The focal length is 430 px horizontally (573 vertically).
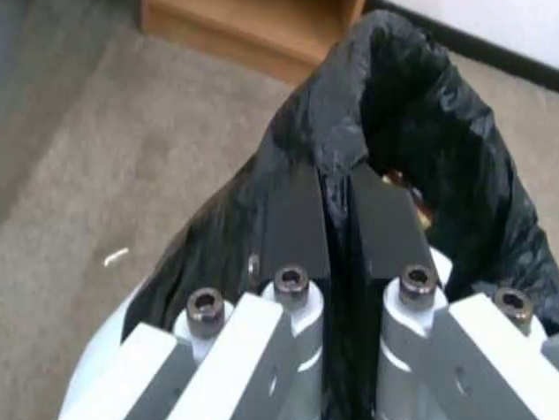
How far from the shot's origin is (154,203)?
0.646 m

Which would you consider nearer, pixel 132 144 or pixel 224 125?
pixel 132 144

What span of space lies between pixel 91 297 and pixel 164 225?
12.3 cm

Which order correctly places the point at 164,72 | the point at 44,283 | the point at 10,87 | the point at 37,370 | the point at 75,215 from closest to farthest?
the point at 37,370 < the point at 44,283 < the point at 75,215 < the point at 10,87 < the point at 164,72

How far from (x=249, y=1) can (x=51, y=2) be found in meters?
0.382

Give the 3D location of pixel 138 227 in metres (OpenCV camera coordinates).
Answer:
(-0.197, 0.018, 0.617)

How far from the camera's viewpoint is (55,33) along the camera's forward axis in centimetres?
78.5

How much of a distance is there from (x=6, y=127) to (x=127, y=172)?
0.184 meters

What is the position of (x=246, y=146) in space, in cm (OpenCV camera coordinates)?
(-5.6, -8.4, 75.4)

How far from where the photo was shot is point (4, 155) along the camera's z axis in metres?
0.625

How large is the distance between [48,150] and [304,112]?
2.059 feet

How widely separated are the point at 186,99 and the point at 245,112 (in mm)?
106

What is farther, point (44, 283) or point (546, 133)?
point (546, 133)

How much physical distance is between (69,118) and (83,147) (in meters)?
0.054

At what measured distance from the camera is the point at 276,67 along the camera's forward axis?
86.2 centimetres

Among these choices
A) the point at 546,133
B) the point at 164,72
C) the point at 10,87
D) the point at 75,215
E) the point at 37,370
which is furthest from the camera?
the point at 546,133

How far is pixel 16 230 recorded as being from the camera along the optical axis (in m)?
0.572

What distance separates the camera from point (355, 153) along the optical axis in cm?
11.8

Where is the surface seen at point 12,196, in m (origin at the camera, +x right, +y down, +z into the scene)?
(-0.360, -0.014, 0.595)

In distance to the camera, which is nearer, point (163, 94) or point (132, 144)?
point (132, 144)

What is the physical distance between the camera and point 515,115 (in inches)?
40.74

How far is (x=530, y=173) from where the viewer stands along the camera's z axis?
0.920 meters

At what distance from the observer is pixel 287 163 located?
0.125m
